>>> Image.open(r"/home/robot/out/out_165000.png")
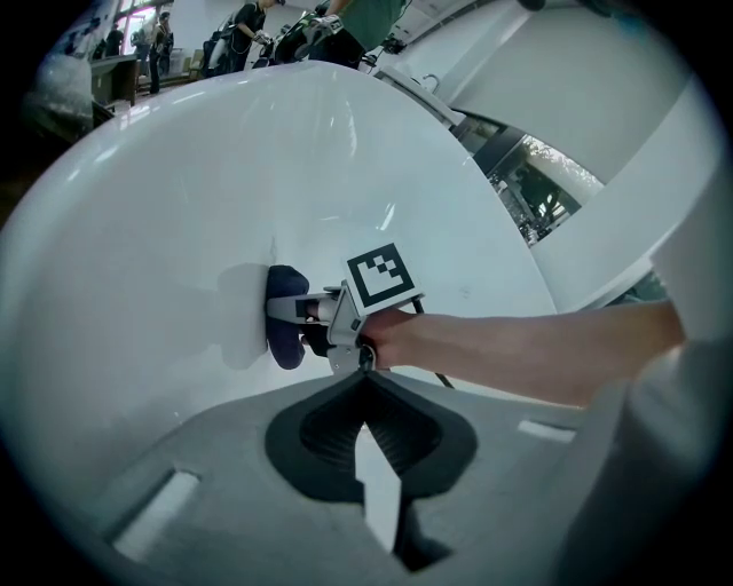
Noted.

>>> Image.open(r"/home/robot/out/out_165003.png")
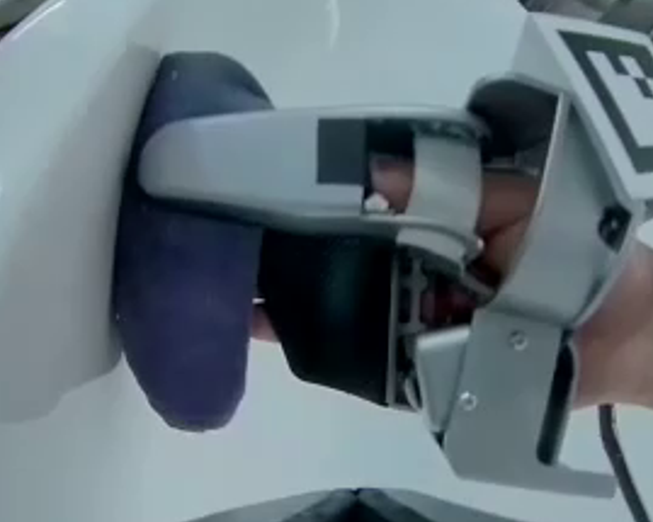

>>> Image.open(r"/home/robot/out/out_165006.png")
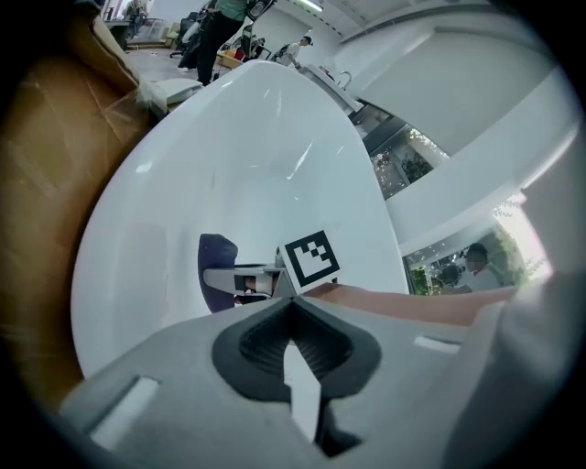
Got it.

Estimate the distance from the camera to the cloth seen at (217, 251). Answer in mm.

197 mm

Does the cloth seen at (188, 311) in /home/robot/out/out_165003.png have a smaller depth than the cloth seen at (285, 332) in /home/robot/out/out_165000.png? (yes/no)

yes

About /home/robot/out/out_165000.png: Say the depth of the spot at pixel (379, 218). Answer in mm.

716 mm

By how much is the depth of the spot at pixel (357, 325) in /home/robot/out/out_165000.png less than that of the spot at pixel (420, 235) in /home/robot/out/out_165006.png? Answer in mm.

251 mm

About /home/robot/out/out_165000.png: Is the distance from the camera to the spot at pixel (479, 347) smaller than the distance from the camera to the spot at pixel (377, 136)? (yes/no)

yes

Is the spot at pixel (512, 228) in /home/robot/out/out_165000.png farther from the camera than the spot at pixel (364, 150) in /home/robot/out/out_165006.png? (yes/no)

no

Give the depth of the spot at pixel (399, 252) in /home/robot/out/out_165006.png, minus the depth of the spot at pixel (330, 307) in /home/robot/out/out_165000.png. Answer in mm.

207 mm

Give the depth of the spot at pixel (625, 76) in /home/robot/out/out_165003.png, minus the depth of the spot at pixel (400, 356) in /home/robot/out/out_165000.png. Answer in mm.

-67 mm

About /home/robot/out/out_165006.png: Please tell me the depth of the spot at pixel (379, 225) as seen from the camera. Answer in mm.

473 mm

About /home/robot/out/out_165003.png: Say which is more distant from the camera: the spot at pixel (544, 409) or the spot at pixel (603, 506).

the spot at pixel (603, 506)

